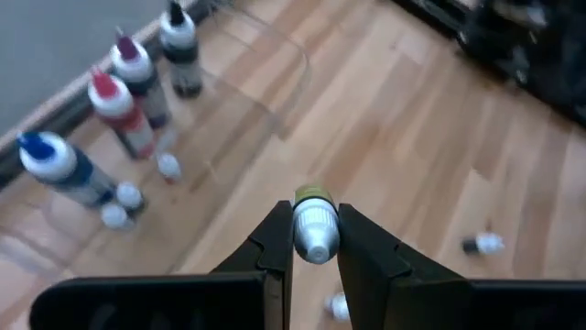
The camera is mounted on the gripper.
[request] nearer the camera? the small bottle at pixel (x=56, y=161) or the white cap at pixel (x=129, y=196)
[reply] The small bottle, by the look of it.
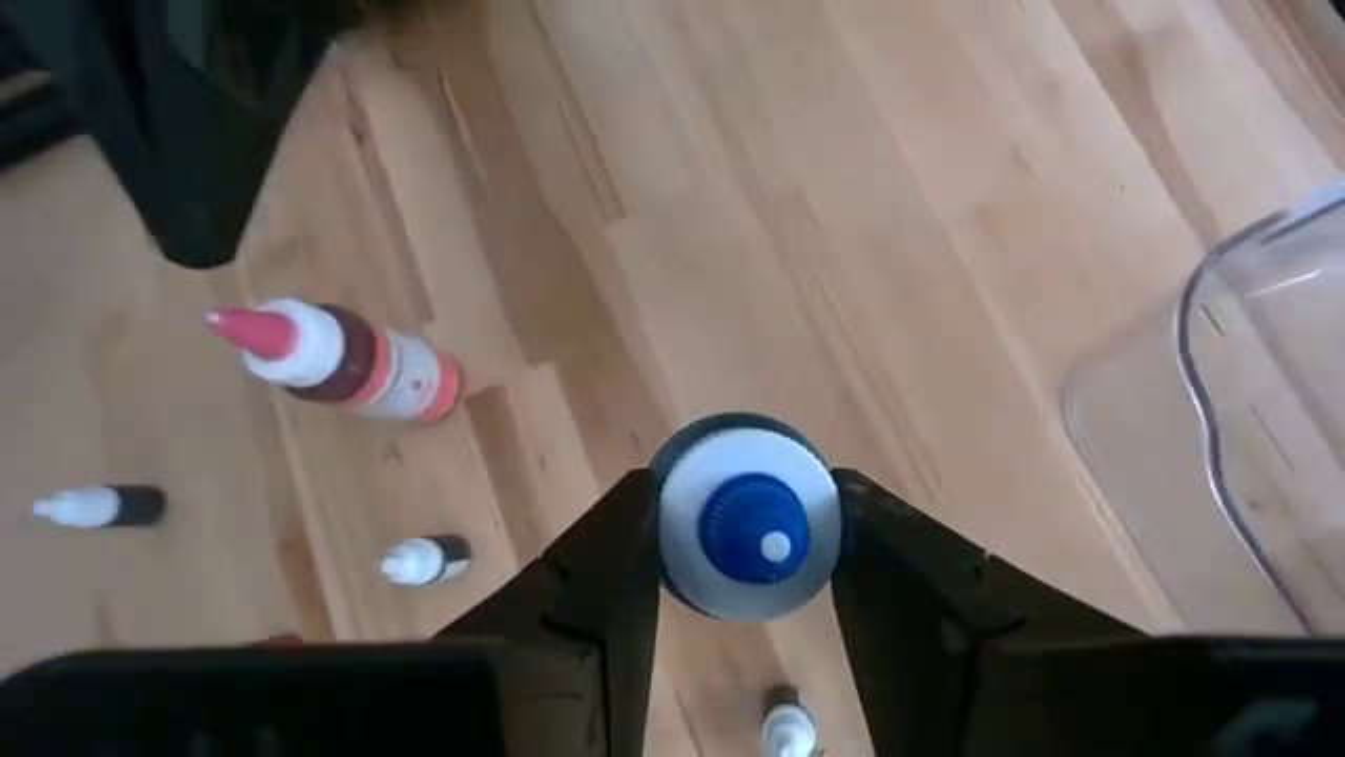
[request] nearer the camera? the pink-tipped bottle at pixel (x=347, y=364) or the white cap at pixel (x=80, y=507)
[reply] The pink-tipped bottle, by the look of it.
